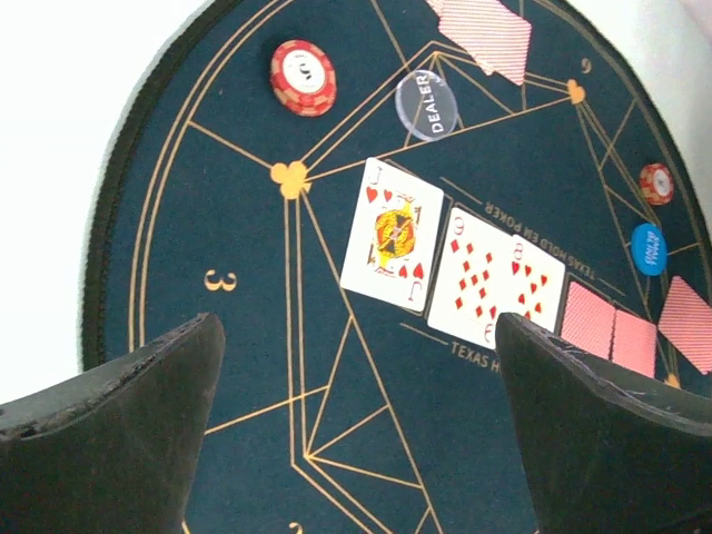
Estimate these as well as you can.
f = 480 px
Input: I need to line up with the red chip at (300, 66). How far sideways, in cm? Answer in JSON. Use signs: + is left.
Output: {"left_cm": 3.3}
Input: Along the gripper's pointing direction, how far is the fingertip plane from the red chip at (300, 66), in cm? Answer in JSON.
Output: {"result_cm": 19.1}
